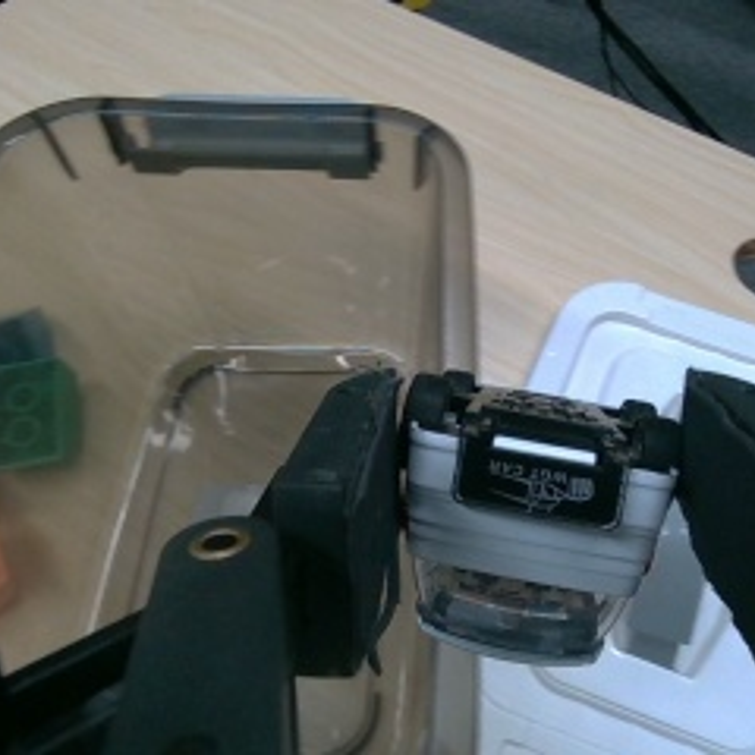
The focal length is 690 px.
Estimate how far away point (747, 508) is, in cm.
7.8
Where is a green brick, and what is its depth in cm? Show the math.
Pixel: (29, 388)
Edges: (29, 363), (29, 467)
Size in pixels = 467 - 363 = 104 px
Actual size ≈ 3.7 cm
Depth = focal length × actual size / size in pixels = 690 × 3.7 / 104 = 24.5 cm
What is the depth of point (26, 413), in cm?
23.8
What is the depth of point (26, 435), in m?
0.24
